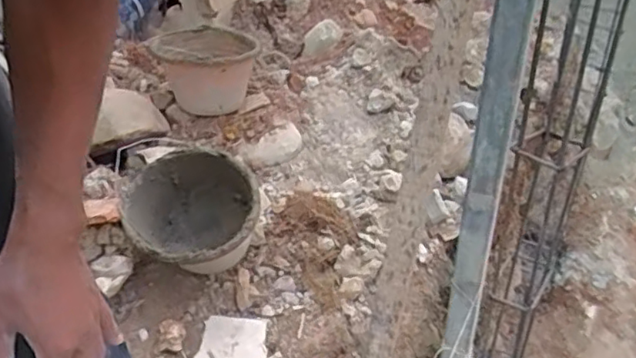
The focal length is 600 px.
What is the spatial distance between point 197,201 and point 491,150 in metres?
0.732

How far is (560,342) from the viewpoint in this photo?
6.389 ft

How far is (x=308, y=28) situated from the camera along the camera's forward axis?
176.3 centimetres

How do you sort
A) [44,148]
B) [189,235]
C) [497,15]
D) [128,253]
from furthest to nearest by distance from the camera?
1. [189,235]
2. [128,253]
3. [497,15]
4. [44,148]

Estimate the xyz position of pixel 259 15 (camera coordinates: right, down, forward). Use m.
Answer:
(-0.172, -0.489, 1.813)

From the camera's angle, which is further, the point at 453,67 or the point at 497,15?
the point at 497,15

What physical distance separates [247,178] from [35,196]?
660mm

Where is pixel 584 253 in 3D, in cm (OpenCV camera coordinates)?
(102.4, 28.6, 221.7)

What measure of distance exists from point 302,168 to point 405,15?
824mm

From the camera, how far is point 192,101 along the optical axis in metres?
1.448

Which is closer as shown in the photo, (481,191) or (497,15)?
(497,15)

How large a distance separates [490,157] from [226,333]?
668mm

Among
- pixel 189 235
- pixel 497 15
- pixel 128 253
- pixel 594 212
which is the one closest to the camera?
pixel 497 15

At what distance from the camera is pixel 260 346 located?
1.104 meters

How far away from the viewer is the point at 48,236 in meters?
0.480

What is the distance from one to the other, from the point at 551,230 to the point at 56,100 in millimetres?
2191

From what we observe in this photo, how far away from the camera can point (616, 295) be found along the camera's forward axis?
2.160 metres

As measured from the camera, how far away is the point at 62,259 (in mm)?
486

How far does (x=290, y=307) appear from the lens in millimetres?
1168

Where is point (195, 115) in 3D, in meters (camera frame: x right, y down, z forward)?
(-0.292, -0.152, 1.453)

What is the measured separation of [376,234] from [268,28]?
783 mm

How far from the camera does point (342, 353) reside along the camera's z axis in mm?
1104

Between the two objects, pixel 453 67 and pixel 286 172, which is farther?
pixel 286 172
